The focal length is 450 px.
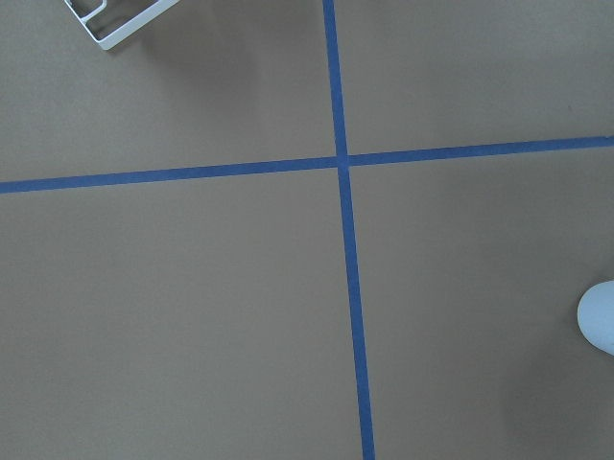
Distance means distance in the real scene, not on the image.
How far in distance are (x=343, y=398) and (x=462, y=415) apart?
3.94 inches

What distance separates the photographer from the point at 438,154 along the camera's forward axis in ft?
1.280

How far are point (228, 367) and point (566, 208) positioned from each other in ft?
1.052

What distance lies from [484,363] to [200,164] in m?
0.297

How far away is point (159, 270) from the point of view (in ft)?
1.261

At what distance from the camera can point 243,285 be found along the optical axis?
1.255 ft

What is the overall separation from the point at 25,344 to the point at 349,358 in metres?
0.277

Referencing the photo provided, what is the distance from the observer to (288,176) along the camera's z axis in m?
0.391

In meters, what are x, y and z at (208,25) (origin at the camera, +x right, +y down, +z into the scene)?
(-0.089, -0.188, 0.404)

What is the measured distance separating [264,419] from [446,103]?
31.4 cm

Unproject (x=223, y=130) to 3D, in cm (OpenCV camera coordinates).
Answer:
(-7.5, -9.0, 39.5)

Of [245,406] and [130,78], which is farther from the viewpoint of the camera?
[130,78]

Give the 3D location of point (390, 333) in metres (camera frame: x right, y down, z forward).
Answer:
(0.071, 0.085, 0.378)

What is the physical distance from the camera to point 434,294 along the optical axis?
380 mm

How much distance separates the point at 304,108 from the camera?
0.396 m

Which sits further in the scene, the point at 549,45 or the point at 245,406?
the point at 549,45

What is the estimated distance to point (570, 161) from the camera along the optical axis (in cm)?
38.9

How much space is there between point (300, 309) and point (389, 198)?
0.123 metres

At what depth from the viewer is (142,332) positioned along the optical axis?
0.380 m

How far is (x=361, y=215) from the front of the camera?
387mm
